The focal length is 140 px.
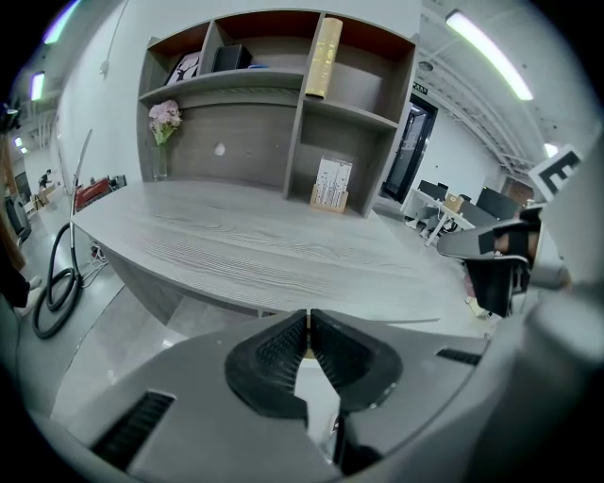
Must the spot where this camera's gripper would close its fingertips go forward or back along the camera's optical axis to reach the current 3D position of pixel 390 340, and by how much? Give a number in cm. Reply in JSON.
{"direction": "back", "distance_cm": 5.6}

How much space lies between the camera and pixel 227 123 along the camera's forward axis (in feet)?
1.251

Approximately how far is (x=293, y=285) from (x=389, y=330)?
0.126 m

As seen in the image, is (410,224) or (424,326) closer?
(424,326)

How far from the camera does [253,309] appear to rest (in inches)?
5.83

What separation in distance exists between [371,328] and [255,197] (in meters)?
0.395

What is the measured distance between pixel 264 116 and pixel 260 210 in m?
0.345

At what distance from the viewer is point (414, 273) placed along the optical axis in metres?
0.241

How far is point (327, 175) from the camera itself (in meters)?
0.377

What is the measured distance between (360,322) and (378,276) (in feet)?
0.530

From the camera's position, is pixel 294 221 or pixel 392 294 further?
pixel 294 221

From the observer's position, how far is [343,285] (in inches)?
7.40

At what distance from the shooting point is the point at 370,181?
406 mm

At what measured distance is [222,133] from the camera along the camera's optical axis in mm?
402

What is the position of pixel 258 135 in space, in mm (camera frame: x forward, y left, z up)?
(410, 157, 361)

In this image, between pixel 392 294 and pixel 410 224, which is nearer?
pixel 392 294

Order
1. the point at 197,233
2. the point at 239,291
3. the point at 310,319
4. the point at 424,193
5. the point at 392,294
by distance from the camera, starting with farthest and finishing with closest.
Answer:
the point at 424,193 > the point at 197,233 > the point at 392,294 > the point at 239,291 > the point at 310,319

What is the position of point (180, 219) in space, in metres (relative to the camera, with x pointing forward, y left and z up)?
(0.231, 0.247, 0.043)

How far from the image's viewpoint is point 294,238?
0.845ft

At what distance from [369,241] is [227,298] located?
28.8cm

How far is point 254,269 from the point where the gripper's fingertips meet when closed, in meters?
0.103

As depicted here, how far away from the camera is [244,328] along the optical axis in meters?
0.070

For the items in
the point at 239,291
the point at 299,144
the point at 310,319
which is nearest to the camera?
the point at 310,319

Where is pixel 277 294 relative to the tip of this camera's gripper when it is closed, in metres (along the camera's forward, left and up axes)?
(0.048, 0.038, -0.010)

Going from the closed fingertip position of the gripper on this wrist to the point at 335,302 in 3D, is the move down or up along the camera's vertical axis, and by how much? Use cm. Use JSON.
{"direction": "down", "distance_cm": 2.2}

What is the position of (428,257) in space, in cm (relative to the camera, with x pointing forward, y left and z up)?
(176.1, -190.2, -25.0)

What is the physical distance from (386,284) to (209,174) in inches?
26.93
